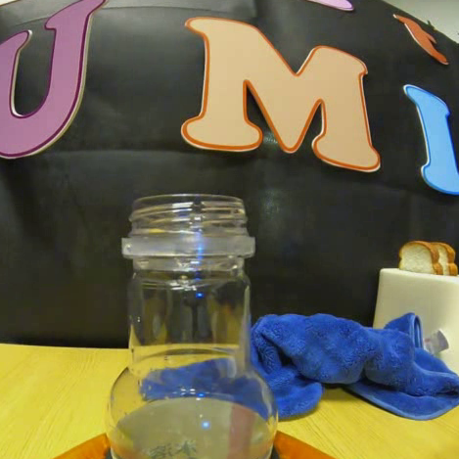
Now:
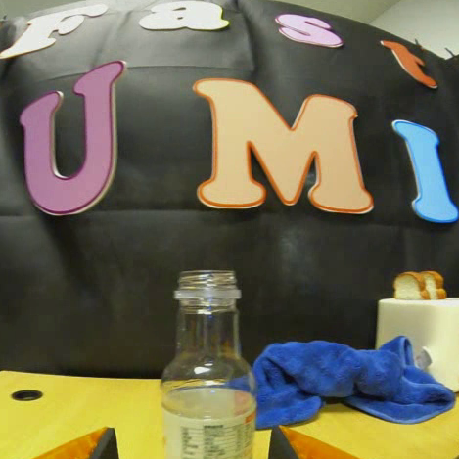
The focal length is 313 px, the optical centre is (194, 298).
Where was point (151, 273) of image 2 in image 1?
[118, 224]
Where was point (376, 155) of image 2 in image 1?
[386, 113]
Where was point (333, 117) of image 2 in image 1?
[342, 70]
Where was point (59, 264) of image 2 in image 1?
[12, 215]
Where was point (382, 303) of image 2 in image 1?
[384, 274]
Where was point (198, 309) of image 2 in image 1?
[186, 265]
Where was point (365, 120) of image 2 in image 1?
[375, 79]
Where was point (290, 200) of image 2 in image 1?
[290, 147]
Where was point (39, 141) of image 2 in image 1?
[0, 80]
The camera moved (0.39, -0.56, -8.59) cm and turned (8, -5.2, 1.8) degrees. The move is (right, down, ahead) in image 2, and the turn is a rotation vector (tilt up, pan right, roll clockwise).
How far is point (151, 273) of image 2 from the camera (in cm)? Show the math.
In image 1: (118, 224)
Lens distortion: too large to triangulate
Estimated depth ≈ 52.2 cm
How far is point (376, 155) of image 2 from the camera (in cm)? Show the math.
In image 1: (386, 113)
Lens distortion: too large to triangulate
Estimated depth ≈ 50.0 cm
